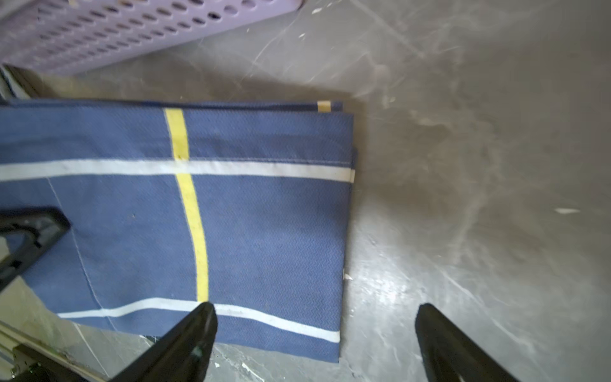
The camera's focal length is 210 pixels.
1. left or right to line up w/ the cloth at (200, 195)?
left
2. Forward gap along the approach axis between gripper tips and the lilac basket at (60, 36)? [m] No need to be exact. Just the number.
0.14
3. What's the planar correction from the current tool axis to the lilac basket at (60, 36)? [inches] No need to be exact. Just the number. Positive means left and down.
8, -5
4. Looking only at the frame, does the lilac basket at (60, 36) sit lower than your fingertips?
no
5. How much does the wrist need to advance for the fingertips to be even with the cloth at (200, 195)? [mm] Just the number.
59
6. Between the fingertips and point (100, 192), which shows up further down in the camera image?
the fingertips
